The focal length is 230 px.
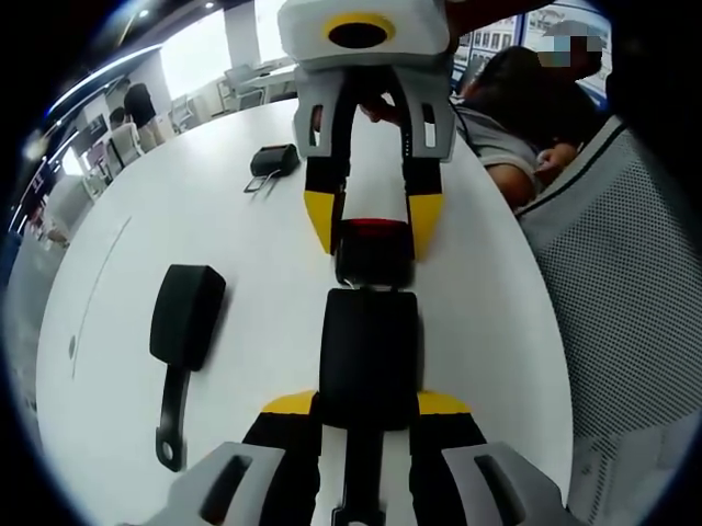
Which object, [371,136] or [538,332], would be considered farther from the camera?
[371,136]

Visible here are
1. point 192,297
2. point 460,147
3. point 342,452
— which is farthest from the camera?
point 460,147

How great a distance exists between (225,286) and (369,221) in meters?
0.119

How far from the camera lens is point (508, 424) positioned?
0.104 meters

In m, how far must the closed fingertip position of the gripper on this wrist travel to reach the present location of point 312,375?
0.035

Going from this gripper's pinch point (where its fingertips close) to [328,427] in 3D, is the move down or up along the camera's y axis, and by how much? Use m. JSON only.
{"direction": "down", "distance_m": 0.025}

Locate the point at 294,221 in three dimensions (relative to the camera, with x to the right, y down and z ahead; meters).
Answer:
(-0.058, -0.051, 0.194)

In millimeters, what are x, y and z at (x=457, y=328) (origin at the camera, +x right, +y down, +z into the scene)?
(64, 32, 141)

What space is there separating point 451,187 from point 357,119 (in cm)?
23.2

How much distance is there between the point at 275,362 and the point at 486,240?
7.48 inches

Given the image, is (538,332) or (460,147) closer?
(538,332)

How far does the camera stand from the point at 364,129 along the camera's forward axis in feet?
0.987

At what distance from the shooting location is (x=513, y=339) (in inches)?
5.28

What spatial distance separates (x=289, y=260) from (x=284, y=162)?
12.8 cm

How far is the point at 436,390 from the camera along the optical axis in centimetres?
12.1

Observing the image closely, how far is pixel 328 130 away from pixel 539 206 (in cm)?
21.4

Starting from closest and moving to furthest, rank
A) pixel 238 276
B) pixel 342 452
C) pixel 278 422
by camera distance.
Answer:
pixel 278 422
pixel 342 452
pixel 238 276

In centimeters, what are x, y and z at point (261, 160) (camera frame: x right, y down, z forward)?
(-11.2, -13.4, 21.8)

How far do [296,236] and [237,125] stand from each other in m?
0.431

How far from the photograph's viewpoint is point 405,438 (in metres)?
0.107

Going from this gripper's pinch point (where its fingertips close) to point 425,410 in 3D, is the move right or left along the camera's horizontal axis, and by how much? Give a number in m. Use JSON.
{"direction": "right", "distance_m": 0.023}

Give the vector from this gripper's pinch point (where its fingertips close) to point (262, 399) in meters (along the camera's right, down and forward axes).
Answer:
(-0.064, 0.015, 0.003)

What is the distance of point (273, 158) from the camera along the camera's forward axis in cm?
21.7

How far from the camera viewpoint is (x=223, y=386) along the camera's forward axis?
121mm

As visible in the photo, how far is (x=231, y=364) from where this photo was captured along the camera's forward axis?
12.9 cm

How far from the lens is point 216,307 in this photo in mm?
145

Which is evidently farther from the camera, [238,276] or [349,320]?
[238,276]
